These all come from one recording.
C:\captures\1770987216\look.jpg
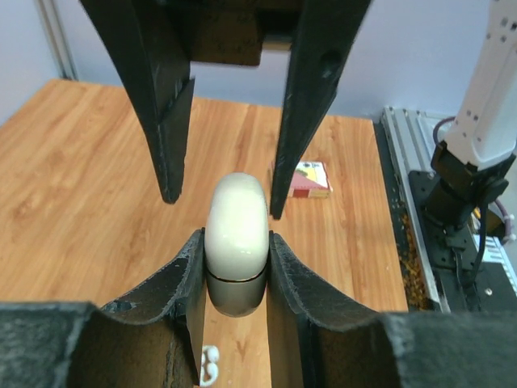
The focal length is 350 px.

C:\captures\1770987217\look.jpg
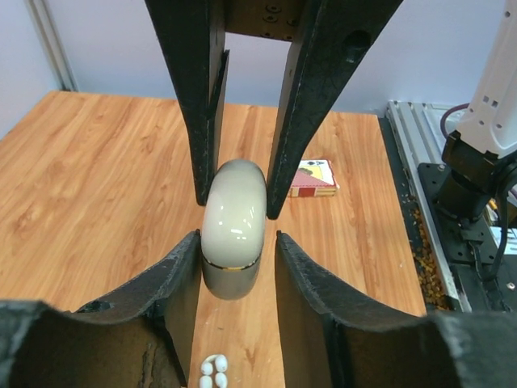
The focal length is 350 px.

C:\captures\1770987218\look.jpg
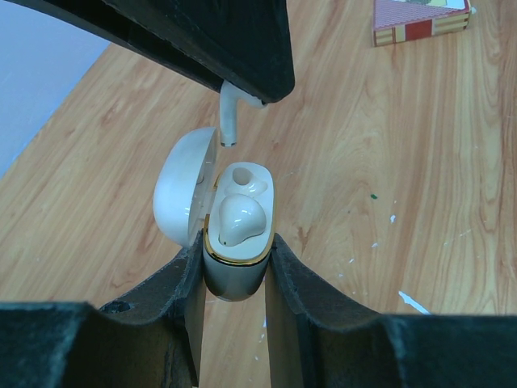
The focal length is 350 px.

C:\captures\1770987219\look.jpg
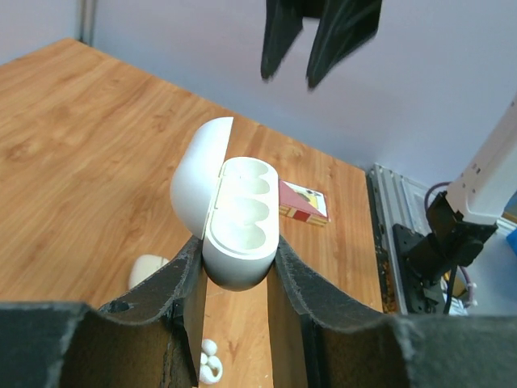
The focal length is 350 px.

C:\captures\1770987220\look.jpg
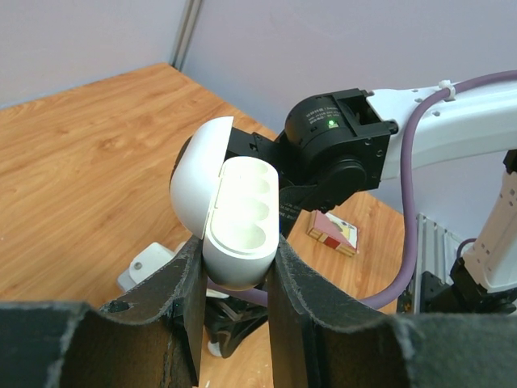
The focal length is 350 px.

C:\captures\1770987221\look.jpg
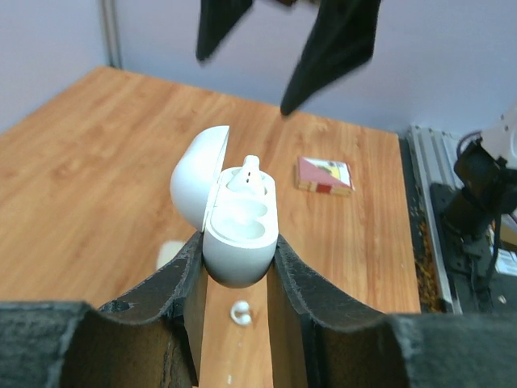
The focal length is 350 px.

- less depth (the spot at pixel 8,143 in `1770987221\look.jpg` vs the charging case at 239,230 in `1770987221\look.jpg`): the charging case at 239,230 in `1770987221\look.jpg`
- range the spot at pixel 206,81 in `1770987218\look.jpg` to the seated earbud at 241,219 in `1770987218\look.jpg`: 5.3 cm
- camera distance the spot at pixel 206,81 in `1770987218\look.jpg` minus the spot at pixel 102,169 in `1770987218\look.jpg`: -32.1 cm
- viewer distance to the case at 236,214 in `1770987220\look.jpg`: 12.2 cm
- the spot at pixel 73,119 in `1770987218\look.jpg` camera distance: 55.3 cm
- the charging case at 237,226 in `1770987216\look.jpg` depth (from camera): 11.6 cm
